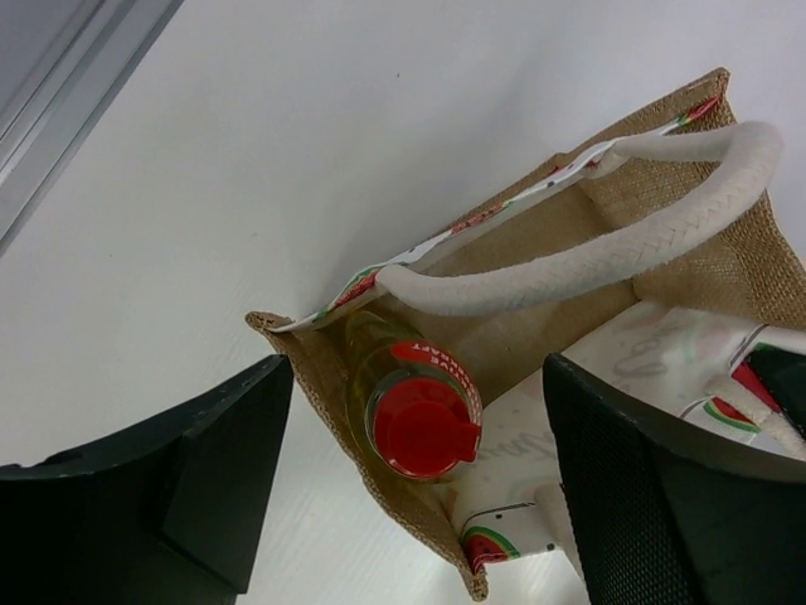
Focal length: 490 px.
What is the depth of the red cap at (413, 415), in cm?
14.2
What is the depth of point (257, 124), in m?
0.345
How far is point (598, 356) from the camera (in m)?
0.305
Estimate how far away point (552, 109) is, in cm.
35.7
